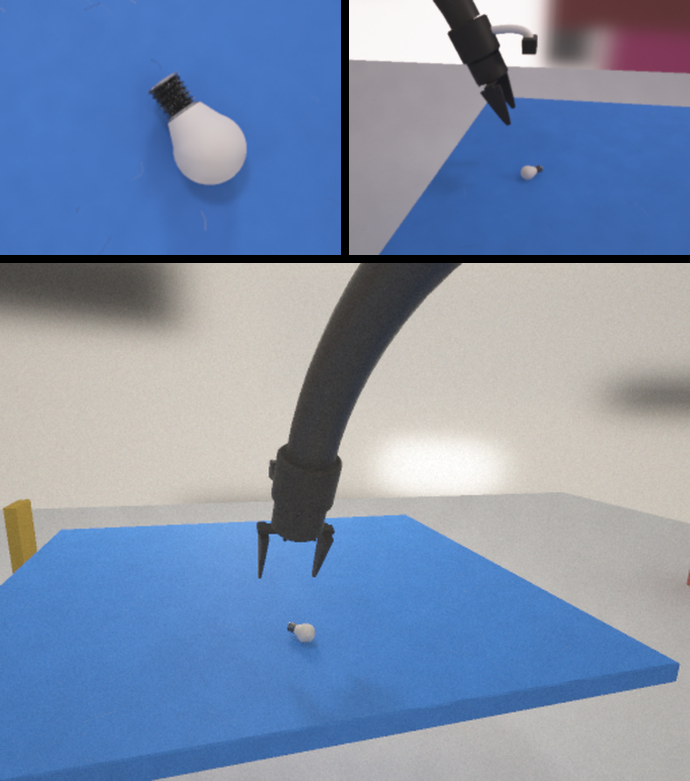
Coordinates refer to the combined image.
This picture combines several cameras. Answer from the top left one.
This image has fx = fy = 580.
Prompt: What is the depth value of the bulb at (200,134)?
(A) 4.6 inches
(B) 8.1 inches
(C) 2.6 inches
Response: B

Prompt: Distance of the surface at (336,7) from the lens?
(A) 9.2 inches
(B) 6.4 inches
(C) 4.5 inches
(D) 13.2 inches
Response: A

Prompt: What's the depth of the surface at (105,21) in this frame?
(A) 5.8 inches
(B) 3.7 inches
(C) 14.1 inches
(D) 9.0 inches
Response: D

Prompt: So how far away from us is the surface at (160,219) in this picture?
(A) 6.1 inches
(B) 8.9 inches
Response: B

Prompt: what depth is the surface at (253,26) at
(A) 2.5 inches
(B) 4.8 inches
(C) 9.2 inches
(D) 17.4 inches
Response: C

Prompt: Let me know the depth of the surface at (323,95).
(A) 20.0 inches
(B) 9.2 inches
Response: B

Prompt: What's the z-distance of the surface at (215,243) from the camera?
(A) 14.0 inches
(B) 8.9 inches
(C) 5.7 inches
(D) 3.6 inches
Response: B

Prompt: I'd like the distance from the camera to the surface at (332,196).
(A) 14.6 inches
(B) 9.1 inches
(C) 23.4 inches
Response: B

